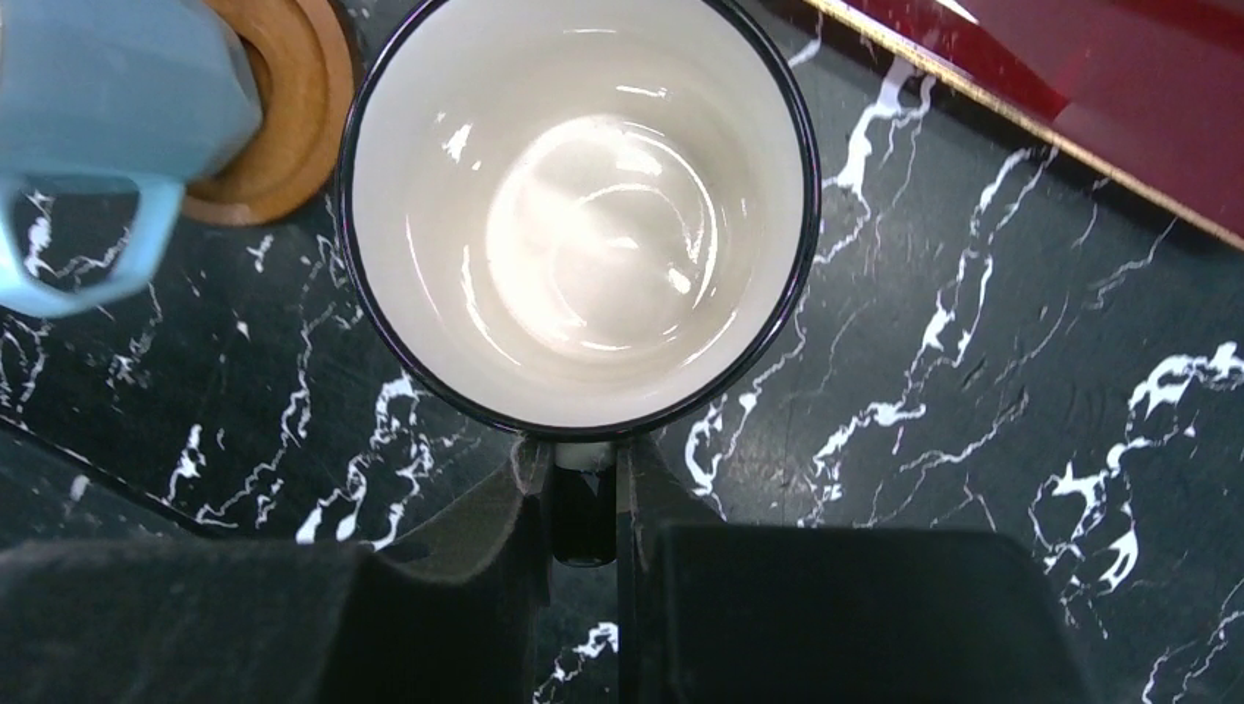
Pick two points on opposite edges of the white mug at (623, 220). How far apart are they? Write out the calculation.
Real size ~ 8.7 cm
Opposite edges: (338, 220), (819, 220)
Size in pixels = 819 - 338 = 481 px
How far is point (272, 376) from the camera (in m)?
0.279
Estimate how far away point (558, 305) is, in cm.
13.2
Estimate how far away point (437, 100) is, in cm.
12.0
